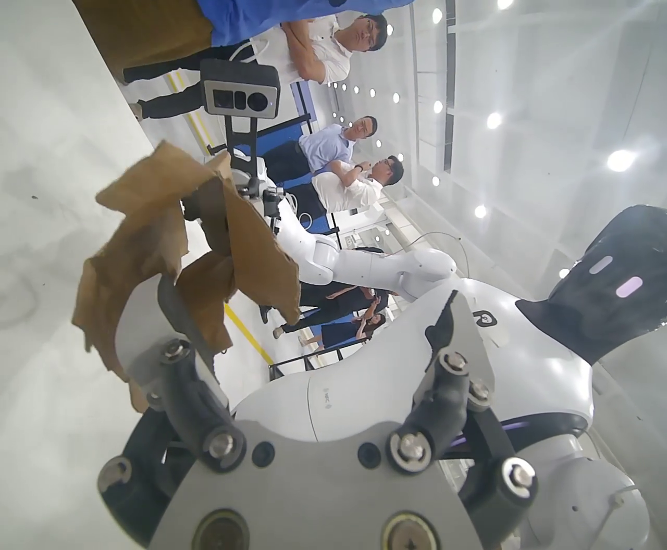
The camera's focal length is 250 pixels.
depth to the spot at pixel 398,213: 5.63 metres
range to the spot at pixel 190,250: 0.62 metres
which nearer the spot at pixel 123,351 or the spot at pixel 296,113: the spot at pixel 123,351
